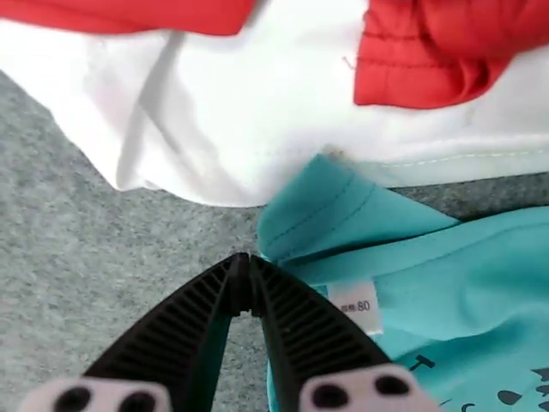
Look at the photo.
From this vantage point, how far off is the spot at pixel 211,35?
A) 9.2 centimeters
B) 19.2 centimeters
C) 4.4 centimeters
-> A
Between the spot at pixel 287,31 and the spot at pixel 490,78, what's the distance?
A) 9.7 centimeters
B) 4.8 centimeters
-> B
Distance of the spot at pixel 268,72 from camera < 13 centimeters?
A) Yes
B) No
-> A
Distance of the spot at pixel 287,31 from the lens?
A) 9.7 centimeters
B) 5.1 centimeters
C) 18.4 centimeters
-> A
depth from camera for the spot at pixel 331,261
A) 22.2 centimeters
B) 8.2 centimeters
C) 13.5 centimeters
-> C
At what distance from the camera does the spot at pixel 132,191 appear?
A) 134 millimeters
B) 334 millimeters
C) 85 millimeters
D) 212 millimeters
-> A
